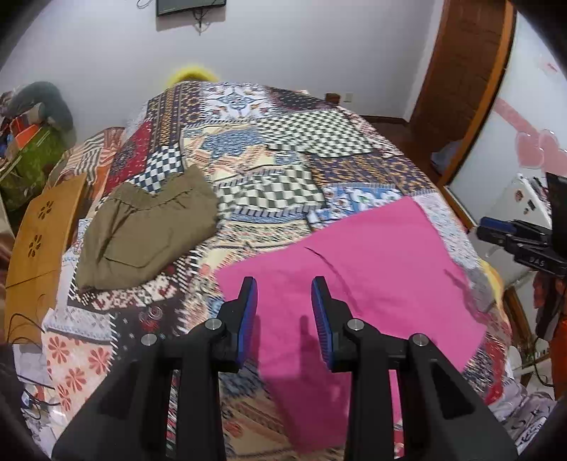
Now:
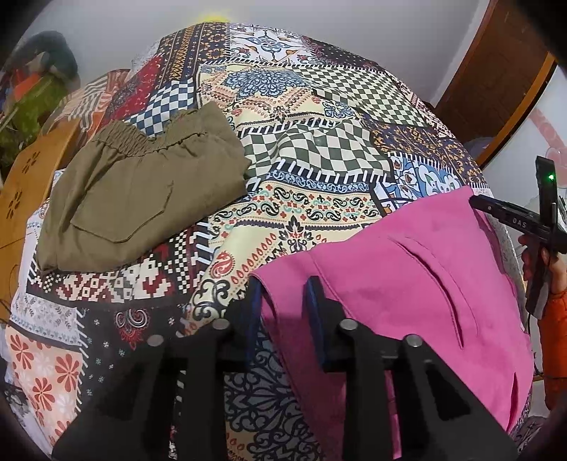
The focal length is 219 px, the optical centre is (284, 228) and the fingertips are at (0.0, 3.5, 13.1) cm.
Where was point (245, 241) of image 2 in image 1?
[216, 257]
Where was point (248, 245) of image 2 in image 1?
[218, 259]
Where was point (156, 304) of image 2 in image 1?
[167, 302]
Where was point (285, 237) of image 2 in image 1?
[241, 253]
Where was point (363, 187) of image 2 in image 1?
[298, 216]
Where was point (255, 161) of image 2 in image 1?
[226, 208]
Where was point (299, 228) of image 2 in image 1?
[251, 248]
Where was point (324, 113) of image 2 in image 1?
[275, 163]
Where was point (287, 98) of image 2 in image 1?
[246, 156]
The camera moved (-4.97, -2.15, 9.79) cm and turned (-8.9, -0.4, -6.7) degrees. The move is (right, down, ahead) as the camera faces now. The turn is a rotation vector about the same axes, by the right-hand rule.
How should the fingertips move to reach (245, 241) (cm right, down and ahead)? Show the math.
Same point in image 1: (216, 257)
Lens distortion: too large to triangulate
Depth ≈ 13.6 cm
Right of the camera = (x − centre x) × depth ÷ focal length = (245 − 284) × 13.6 ÷ 219 = -2.4 cm
Down from the camera = (y − centre y) × depth ÷ focal length = (241 − 228) × 13.6 ÷ 219 = 0.8 cm
From the fingertips = (right, down, depth) − fingertips = (-2.4, 0.8, 13.6) − (0.0, 3.5, 13.1) = (-2.4, -2.7, 0.5) cm
Between the fingers? no
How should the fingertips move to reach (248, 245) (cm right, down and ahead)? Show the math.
Same point in image 1: (218, 259)
Lens distortion: too large to triangulate
Depth ≈ 13.6 cm
Right of the camera = (x − centre x) × depth ÷ focal length = (248 − 284) × 13.6 ÷ 219 = -2.2 cm
Down from the camera = (y − centre y) × depth ÷ focal length = (245 − 228) × 13.6 ÷ 219 = 1.1 cm
From the fingertips = (right, down, depth) − fingertips = (-2.2, 1.1, 13.6) − (0.0, 3.5, 13.1) = (-2.2, -2.4, 0.5) cm
Between the fingers? no
